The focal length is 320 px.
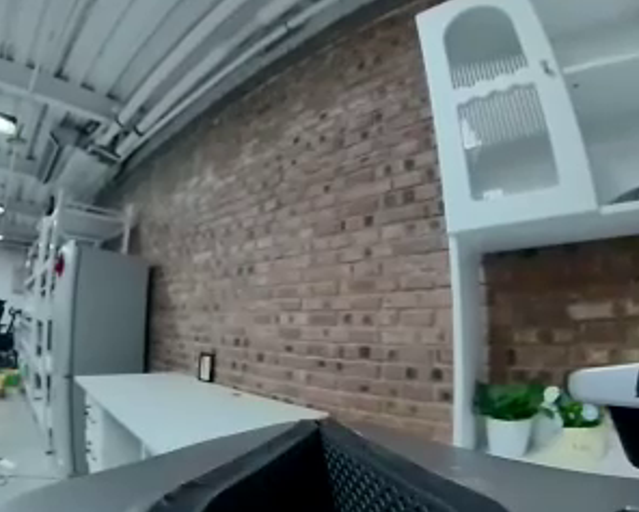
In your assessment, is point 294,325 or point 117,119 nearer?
point 294,325

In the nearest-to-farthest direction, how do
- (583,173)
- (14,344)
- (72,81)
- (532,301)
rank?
(583,173), (532,301), (72,81), (14,344)

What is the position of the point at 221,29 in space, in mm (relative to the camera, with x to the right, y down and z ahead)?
(-549, -1292, 1596)

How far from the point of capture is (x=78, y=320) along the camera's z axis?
5.591 ft

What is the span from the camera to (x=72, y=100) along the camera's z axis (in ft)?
6.863

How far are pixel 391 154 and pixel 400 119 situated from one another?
0.463 feet

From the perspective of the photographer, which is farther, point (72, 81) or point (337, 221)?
point (72, 81)

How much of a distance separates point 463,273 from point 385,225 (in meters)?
0.464

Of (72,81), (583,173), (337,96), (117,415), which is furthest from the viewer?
(72,81)

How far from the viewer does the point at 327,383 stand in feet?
3.842

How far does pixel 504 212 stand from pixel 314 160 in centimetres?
93.7

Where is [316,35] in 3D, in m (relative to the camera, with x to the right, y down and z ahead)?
(-0.012, -1.169, 1.544)

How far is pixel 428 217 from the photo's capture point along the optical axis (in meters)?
1.039

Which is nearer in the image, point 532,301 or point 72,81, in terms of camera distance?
point 532,301

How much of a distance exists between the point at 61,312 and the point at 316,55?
2.163m

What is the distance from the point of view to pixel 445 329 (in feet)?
3.121

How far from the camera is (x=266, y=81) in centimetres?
172.6

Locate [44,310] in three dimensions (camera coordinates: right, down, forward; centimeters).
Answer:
(-217.9, 42.5, 210.4)

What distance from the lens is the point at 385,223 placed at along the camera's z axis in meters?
1.131

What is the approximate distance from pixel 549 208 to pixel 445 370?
1.907 feet

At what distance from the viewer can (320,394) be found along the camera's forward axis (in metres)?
1.180

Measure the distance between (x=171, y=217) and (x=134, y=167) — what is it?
3.890ft

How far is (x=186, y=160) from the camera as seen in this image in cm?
215.4
